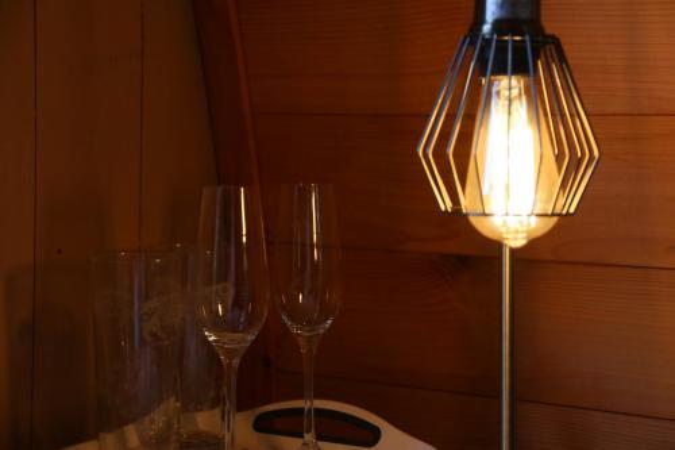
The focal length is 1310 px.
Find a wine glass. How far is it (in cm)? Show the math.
Position in the image: (230, 283)
Opposite edges: (230, 188), (230, 447)
Span in the image = 447 - 188 = 259 px
Physical span ≈ 19.9 cm
Depth = focal length × physical span / span in the image = 1310 × 19.9 / 259 = 100.7 cm
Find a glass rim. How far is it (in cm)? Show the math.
Position in the image: (134, 256)
Opposite edges: (89, 258), (177, 254)
Span in the image = √((177 - 89)² + (258 - 254)²) = 88 px
Physical span ≈ 6.6 cm
Depth = focal length × physical span / span in the image = 1310 × 6.6 / 88 = 98.2 cm
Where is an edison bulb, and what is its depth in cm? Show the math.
Position in the image: (512, 164)
Opposite edges: (509, 77), (513, 246)
Span in the image = √((513 - 509)² + (246 - 77)²) = 169 px
Physical span ≈ 13.0 cm
Depth = focal length × physical span / span in the image = 1310 × 13.0 / 169 = 100.8 cm
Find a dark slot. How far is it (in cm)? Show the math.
Position in the image: (324, 426)
Opposite edges: (255, 419), (381, 434)
Span in the image = √((381 - 255)² + (434 - 419)²) = 127 px
Physical span ≈ 12.7 cm
Depth = focal length × physical span / span in the image = 1310 × 12.7 / 127 = 131.0 cm
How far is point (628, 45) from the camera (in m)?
1.16
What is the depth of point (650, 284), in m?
1.19
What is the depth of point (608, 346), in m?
1.21
